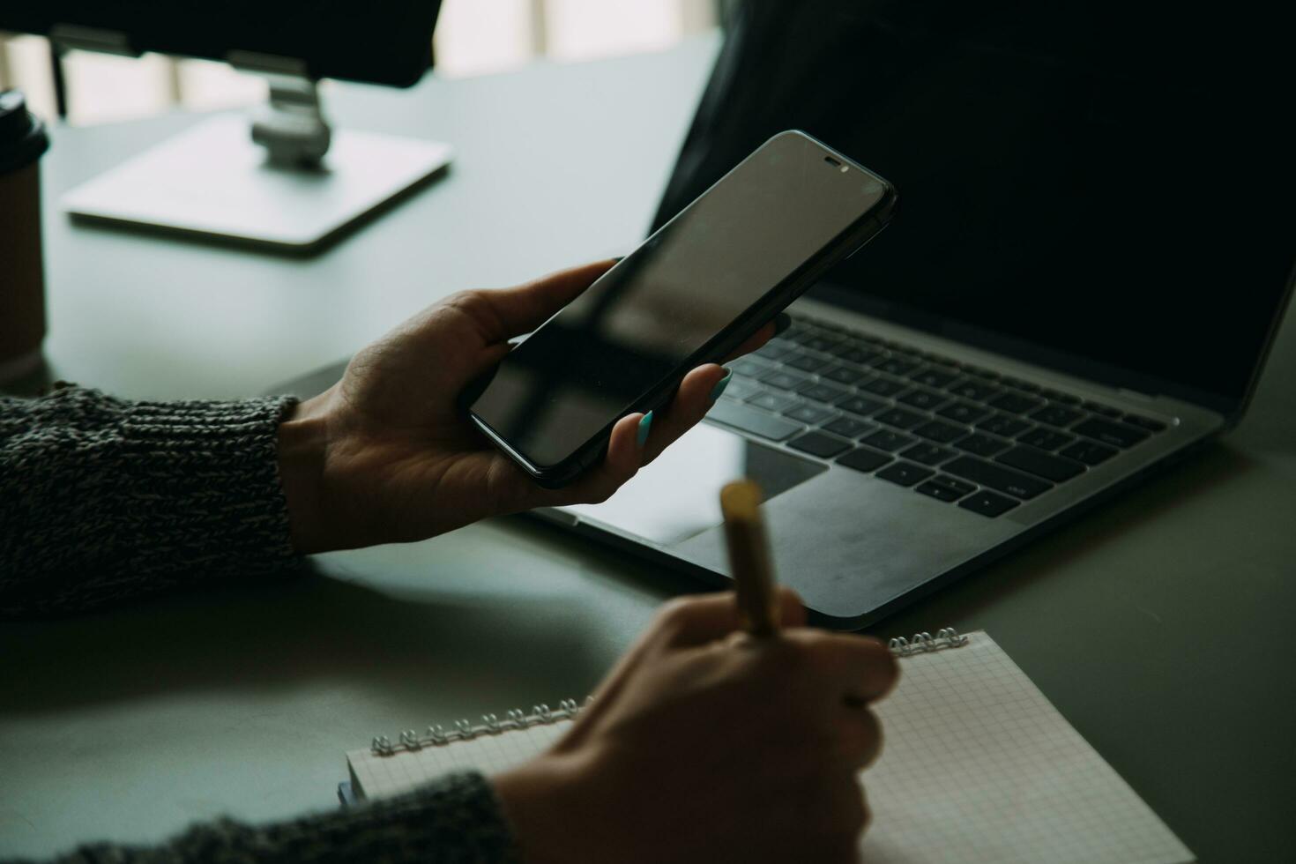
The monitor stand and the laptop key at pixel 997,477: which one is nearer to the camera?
The laptop key
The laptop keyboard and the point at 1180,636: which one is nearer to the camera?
The point at 1180,636
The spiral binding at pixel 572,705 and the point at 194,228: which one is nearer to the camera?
The spiral binding at pixel 572,705
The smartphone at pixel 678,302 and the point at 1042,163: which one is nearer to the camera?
The smartphone at pixel 678,302
